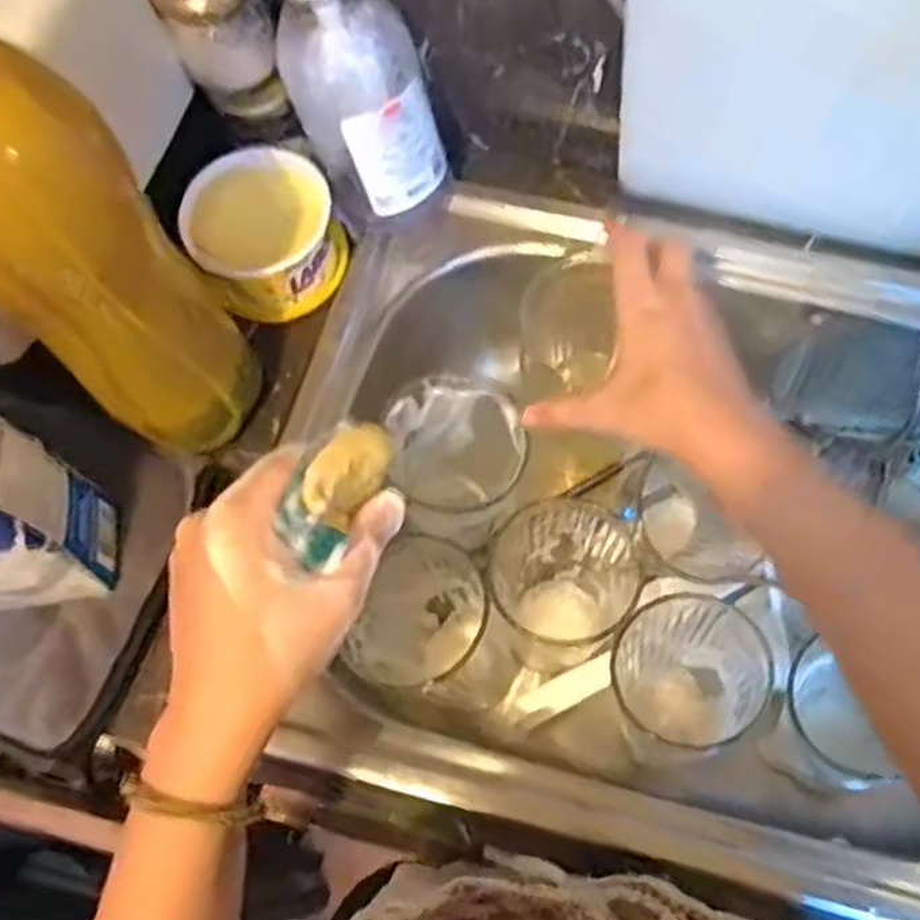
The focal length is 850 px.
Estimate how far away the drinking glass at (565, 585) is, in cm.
55.9
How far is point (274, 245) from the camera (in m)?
0.502
